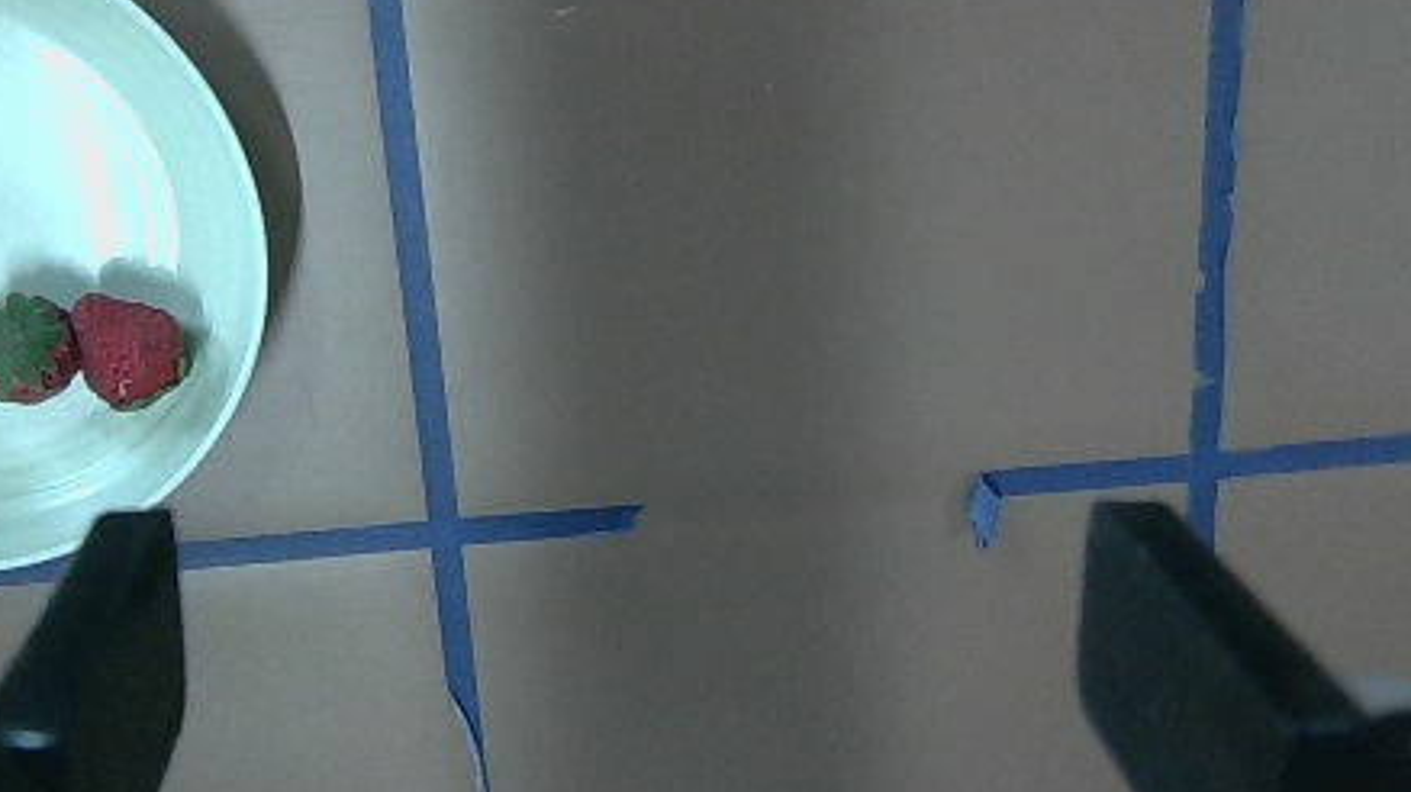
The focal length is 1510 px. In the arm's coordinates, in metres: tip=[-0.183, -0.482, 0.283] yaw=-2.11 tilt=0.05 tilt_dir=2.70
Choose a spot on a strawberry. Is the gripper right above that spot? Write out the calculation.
Strawberry: at (130, 346)
Spot straight below the gripper: (573, 62)
Gap right in the image ~ -0.126 m
Gap up in the image ~ -0.073 m
Image right, in the arm's axes = (cos(yaw), sin(yaw)) = (cos(-2.11), sin(-2.11)) = (-0.513, -0.858)
Image up, in the arm's axes = (-sin(yaw), cos(yaw)) = (0.858, -0.513)
Move = gap right * image right + gap up * image up = -0.126 * (-0.513, -0.858) + (-0.073) * (0.858, -0.513) = (0.002, 0.146) m
New position = tip + move = (-0.183, -0.482) + (0.002, 0.146) = (-0.181, -0.336) m
Length of the move = sqrt(0.002**2 + 0.146**2) = 0.146 m
Lined up (within 0.02 m)? 0.146 >= 0.02, so no
